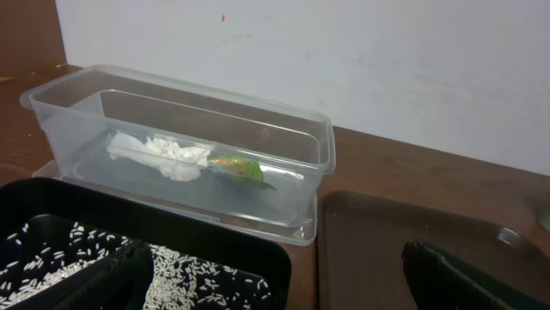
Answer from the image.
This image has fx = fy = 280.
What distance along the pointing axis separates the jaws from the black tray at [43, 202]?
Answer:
0.16 m
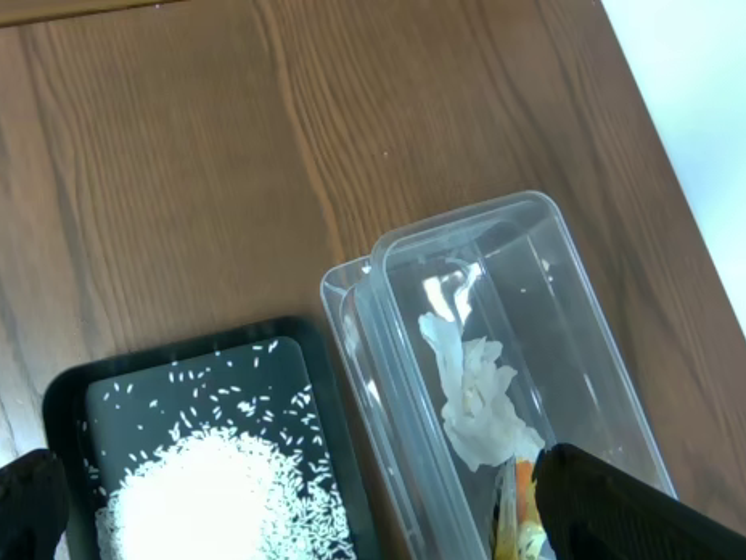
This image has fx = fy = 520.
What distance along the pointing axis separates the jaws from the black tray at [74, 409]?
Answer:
0.22 m
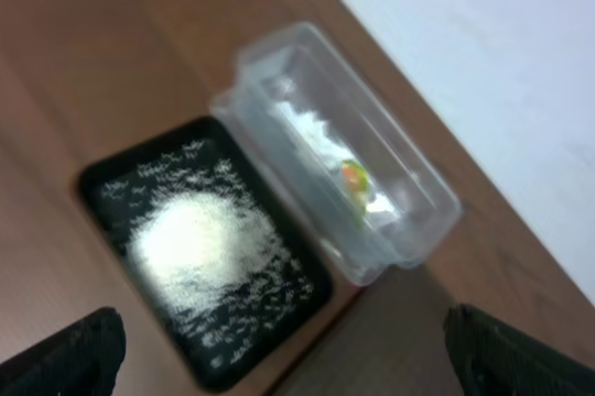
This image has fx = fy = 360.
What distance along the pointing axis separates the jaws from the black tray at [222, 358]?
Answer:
0.20 m
